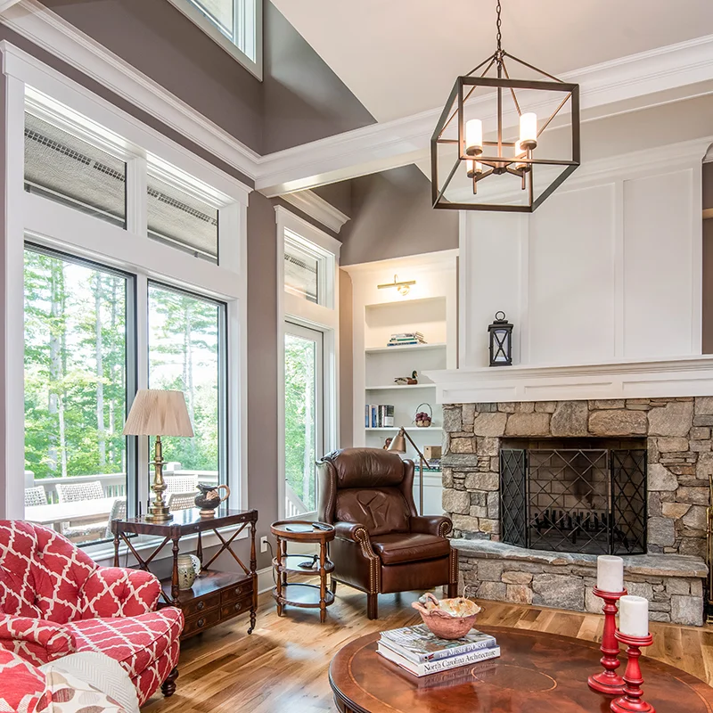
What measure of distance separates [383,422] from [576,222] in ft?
8.55

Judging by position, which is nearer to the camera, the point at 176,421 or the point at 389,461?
the point at 176,421

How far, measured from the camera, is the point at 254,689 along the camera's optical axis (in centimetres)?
283

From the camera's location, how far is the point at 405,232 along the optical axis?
5.67 metres

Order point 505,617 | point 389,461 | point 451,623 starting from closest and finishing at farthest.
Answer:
point 451,623, point 505,617, point 389,461

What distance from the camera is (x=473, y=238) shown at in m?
4.90

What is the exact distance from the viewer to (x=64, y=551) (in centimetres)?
263

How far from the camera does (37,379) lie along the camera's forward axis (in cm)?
310

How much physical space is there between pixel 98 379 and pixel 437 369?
3452 millimetres

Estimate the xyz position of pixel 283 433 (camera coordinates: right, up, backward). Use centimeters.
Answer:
(-59, -62, -493)

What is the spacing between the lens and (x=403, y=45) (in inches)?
130

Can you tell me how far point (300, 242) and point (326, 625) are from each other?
3207 millimetres

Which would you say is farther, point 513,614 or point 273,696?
point 513,614

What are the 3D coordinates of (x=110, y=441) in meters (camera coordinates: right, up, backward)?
(-1.41, -0.49, -3.49)

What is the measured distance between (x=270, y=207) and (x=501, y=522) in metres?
3.07

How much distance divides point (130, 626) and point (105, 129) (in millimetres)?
2595

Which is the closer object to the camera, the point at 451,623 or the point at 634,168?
the point at 451,623

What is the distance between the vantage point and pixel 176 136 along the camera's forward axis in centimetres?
395

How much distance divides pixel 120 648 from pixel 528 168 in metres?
2.40

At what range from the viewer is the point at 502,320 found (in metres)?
4.70

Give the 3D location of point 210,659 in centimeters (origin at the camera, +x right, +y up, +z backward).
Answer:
(-76, -159, -319)

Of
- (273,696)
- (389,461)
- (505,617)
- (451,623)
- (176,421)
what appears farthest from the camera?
(389,461)

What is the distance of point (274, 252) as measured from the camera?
495 cm
